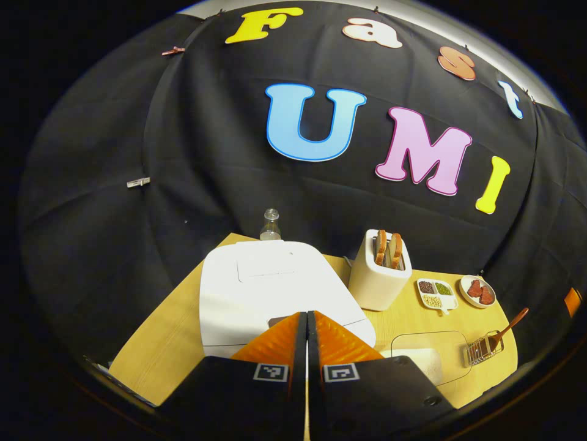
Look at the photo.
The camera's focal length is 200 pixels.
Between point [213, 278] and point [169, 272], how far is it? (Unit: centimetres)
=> 72.5
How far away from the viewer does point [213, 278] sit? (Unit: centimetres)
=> 29.2
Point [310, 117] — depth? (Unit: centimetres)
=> 56.6
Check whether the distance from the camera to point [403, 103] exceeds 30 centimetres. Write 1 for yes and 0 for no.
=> 1
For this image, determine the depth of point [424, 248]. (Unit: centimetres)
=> 67.9
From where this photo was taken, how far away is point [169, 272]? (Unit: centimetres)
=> 79.8
